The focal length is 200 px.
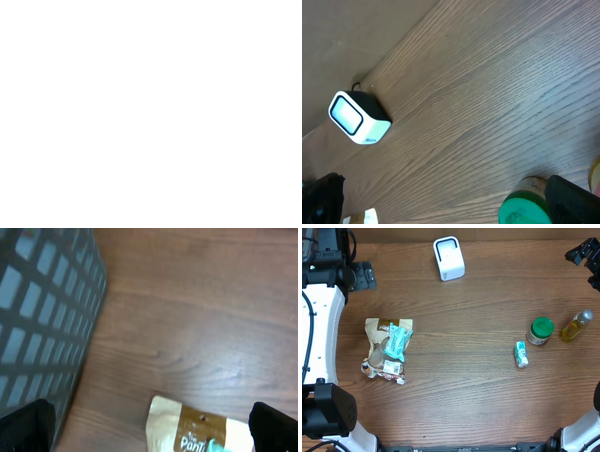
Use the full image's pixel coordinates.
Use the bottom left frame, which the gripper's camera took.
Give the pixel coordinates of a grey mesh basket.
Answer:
[13,309]

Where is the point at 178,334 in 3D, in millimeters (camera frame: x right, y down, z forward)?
(46, -9, 324)

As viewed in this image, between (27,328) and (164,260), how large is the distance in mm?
261

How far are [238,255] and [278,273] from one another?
0.228 feet

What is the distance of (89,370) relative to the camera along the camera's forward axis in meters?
0.331

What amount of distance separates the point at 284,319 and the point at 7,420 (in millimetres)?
358

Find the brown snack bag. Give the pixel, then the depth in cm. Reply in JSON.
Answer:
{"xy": [195, 427], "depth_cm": 28.2}

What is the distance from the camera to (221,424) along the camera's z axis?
289 mm

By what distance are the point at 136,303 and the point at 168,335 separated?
76 millimetres

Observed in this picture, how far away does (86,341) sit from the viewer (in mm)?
292

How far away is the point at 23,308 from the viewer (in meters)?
0.145

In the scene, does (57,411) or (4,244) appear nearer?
(4,244)

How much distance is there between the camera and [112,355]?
33.1 centimetres

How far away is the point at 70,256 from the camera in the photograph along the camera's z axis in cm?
18.7

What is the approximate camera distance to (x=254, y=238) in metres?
0.336

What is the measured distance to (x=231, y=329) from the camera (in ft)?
1.038

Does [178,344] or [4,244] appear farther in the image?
[178,344]

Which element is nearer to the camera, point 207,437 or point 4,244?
point 4,244

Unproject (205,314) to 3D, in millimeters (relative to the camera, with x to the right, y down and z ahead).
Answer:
(90, -41, 325)
